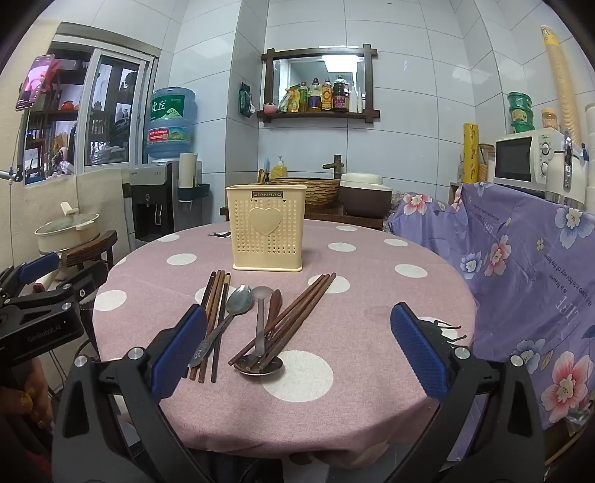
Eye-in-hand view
Does the cream perforated utensil holder near 265,215 measure less than 8 cm from side to side?
Answer: no
Tell me the distance from the camera to the steel spoon near 238,304.
Answer: around 29.8 cm
What distance separates the cream perforated utensil holder near 265,215 from the camera?
Answer: around 39.4 cm
